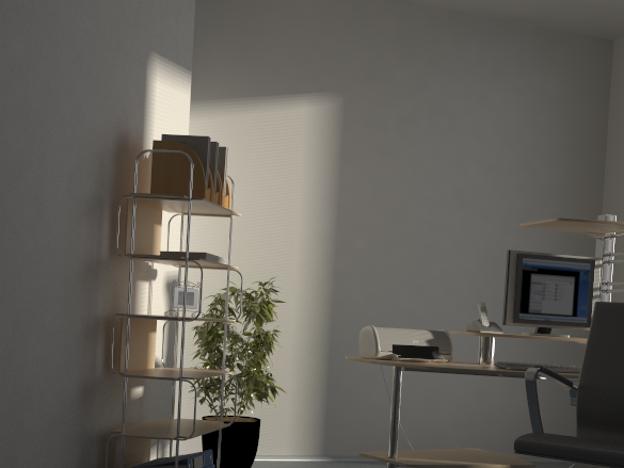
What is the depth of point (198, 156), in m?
4.13
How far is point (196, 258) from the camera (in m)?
4.29
